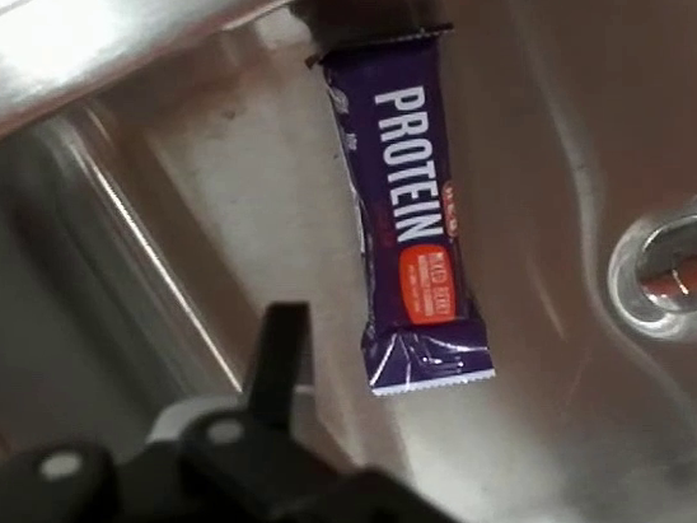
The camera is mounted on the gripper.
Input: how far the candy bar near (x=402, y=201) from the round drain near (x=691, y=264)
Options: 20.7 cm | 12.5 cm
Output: 12.5 cm
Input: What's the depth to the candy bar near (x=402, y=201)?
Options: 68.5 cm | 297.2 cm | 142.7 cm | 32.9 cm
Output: 32.9 cm
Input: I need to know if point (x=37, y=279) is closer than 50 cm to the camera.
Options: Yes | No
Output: Yes
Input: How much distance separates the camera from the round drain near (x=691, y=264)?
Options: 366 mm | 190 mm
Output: 366 mm
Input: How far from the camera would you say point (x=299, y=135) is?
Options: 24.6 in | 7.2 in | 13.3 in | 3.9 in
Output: 13.3 in
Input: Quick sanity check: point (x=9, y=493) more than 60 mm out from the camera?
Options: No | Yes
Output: Yes
